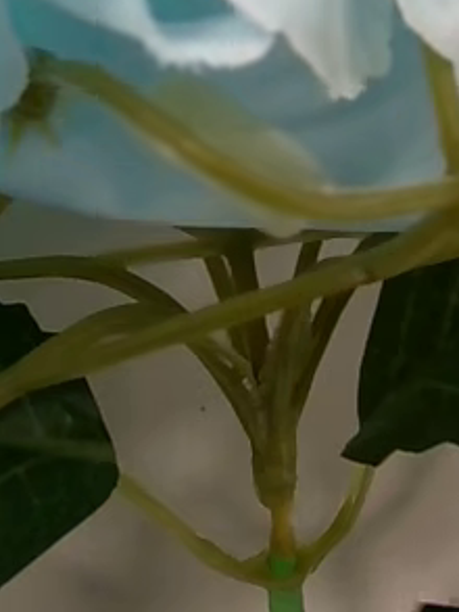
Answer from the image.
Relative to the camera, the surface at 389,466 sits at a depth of 0.116m.
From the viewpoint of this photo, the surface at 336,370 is 0.113m away.
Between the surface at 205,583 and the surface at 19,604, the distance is 0.025m.
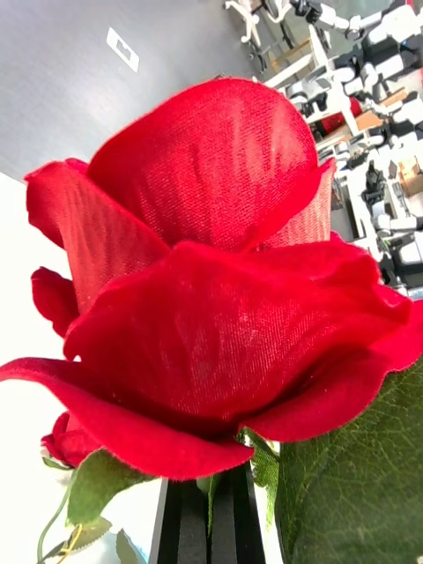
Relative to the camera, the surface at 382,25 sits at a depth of 2.071m.
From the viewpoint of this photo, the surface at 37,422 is 0.357m away.
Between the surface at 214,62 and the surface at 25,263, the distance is 3.406m.
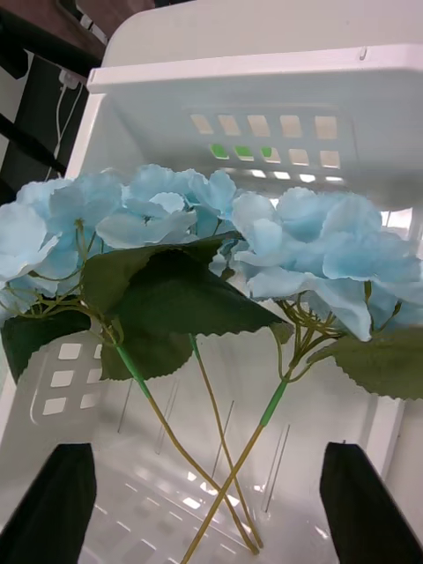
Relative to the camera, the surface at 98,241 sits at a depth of 0.216m.
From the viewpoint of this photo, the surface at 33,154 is 0.999m away.
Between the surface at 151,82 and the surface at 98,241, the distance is 0.129m.
